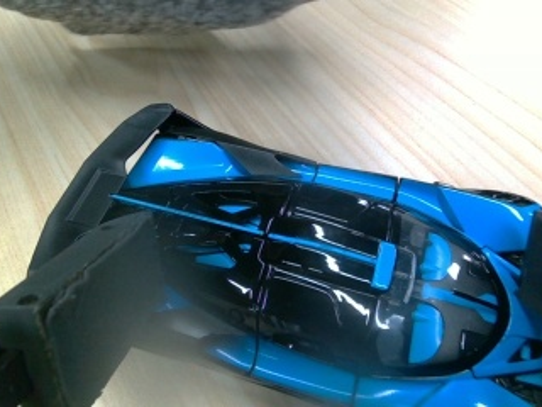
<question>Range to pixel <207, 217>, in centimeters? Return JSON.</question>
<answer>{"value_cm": 10.0}</answer>
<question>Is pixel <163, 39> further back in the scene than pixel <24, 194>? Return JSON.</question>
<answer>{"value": true}</answer>
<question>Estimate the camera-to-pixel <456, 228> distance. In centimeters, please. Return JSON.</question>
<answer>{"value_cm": 9.4}</answer>
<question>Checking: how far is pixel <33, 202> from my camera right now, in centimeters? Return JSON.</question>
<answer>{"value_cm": 15.2}</answer>
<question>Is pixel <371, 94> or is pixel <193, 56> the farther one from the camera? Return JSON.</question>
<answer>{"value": "pixel <193, 56>"}</answer>
